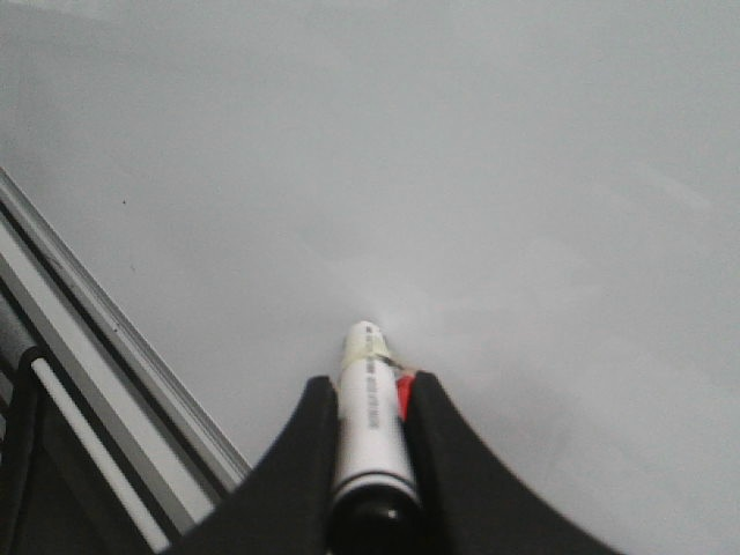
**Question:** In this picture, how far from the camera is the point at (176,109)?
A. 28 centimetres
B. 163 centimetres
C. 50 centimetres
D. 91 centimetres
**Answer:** A

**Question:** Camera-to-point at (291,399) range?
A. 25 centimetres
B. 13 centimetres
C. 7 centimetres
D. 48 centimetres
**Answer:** A

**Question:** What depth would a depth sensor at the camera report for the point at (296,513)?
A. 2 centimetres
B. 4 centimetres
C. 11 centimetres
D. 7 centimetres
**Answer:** D

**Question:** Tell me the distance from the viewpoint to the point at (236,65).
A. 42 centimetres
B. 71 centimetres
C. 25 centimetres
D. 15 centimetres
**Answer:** C

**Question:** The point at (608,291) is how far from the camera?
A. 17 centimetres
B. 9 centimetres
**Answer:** A

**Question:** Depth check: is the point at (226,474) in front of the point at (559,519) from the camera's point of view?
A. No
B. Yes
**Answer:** A

